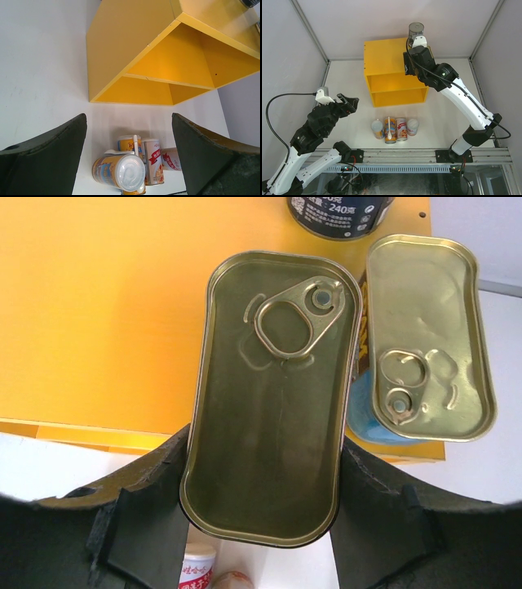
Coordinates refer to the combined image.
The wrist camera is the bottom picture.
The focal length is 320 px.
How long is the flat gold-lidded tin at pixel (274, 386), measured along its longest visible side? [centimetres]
10.2
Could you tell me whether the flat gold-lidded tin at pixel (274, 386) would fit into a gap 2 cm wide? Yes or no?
No
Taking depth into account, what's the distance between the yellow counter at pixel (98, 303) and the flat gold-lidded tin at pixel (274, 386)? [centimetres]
14.6
